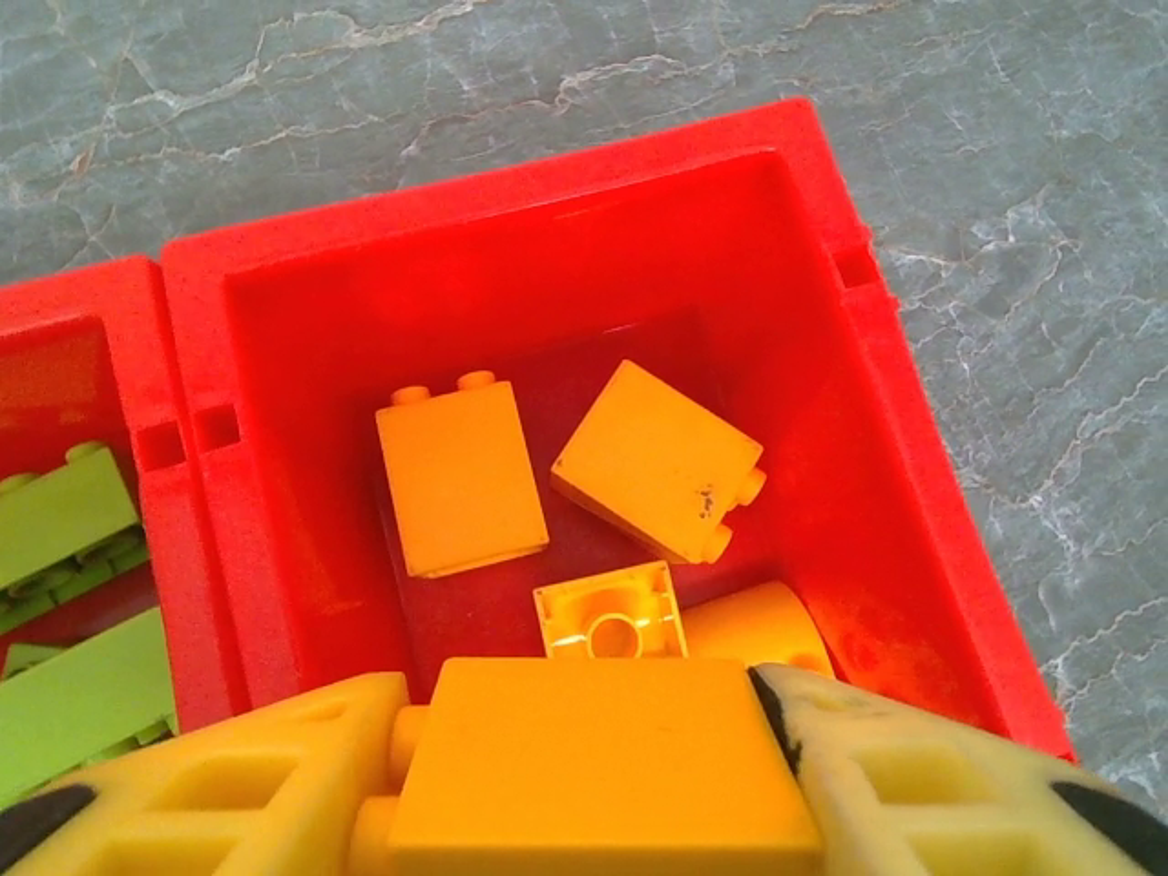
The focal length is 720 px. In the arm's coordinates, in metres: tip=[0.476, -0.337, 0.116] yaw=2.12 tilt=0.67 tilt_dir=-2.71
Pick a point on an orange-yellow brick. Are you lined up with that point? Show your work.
Orange-yellow brick: pixel (601, 776)
Where the gripper would land if it went straight down: (584, 705)
Offset right in the picture ≈ -0.001 m
Offset up in the picture ≈ -0.003 m
Picture right, in the arm's axes = (cos(yaw), sin(yaw)) = (cos(2.12), sin(2.12)) = (-0.522, 0.853)
Picture up, in the arm's axes = (-sin(yaw), cos(yaw)) = (-0.853, -0.522)
Move = offset right × picture right + offset up × picture up = -0.001 × (-0.522, 0.853) + (-0.003) × (-0.853, -0.522) = (0.003, 0.001) m
Goal = tip + move = (0.476, -0.337) + (0.003, 0.001) = (0.479, -0.336) m
Distance to move = √(0.003² + 0.001²) = 0.003 m
Lined up (within 0.02 m)? 0.003 < 0.02, so yes
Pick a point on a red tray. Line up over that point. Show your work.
Red tray: pixel (491, 199)
Where the gripper would land if it went straight down: (584, 705)
Offset right in the picture ≈ -0.014 m
Offset up in the picture ≈ 0.081 m
Picture right, in the arm's axes = (cos(yaw), sin(yaw)) = (cos(2.12), sin(2.12)) = (-0.522, 0.853)
Picture up, in the arm's axes = (-sin(yaw), cos(yaw)) = (-0.853, -0.522)
Move = offset right × picture right + offset up × picture up = -0.014 × (-0.522, 0.853) + 0.081 × (-0.853, -0.522) = (-0.062, -0.054) m
Goal = tip + move = (0.476, -0.337) + (-0.062, -0.054) = (0.414, -0.391) m
Distance to move = √((-0.062)² + (-0.054)²) = 0.082 m
Already lined up (within 0.02 m)? 0.082 ≥ 0.02, so no
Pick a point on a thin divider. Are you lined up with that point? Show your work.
Thin divider: pixel (172, 477)
Where the gripper would land if it went straight down: (584, 705)
Offset right in the picture ≈ -0.063 m
Offset up in the picture ≈ 0.033 m
Picture right, in the arm's axes = (cos(yaw), sin(yaw)) = (cos(2.12), sin(2.12)) = (-0.522, 0.853)
Picture up, in the arm's axes = (-sin(yaw), cos(yaw)) = (-0.853, -0.522)
Move = offset right × picture right + offset up × picture up = -0.063 × (-0.522, 0.853) + 0.033 × (-0.853, -0.522) = (0.005, -0.071) m
Goal = tip + move = (0.476, -0.337) + (0.005, -0.071) = (0.481, -0.408) m
Distance to move = √(0.005² + (-0.071)²) = 0.071 m
Lined up (within 0.02 m)? 0.071 ≥ 0.02, so no
